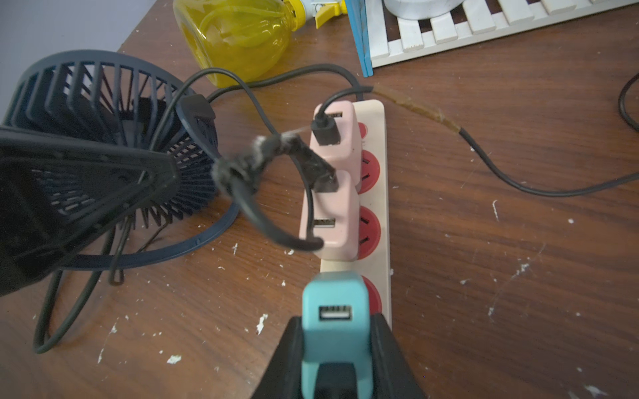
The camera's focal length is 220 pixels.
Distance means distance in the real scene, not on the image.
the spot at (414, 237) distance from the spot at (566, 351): 9.8 centimetres
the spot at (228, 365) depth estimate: 17.5 centimetres
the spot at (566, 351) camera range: 12.6 centimetres
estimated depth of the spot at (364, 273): 13.8 centimetres
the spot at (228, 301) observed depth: 19.3 centimetres
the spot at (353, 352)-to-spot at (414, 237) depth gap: 9.8 centimetres
